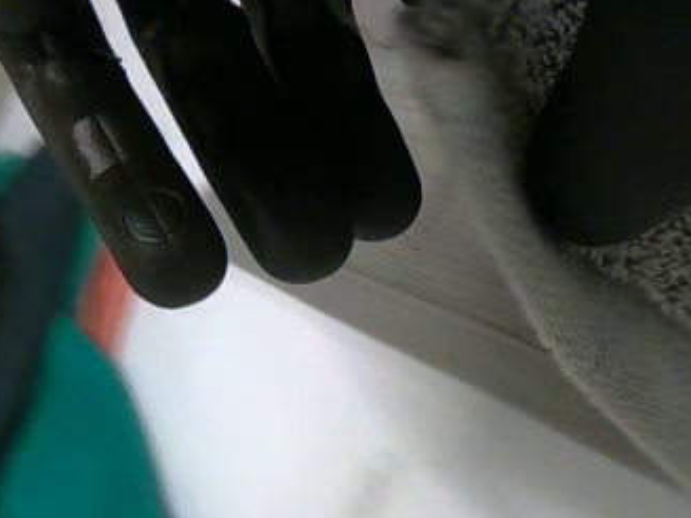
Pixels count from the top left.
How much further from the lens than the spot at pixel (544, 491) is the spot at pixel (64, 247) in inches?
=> roughly 5.8 in
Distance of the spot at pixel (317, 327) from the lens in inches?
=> roughly 12.6 in
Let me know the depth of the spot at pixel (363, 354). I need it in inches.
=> roughly 12.0 in
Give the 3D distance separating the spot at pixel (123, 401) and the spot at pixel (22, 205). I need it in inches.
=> roughly 4.3 in
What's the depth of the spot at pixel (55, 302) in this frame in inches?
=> roughly 15.6 in
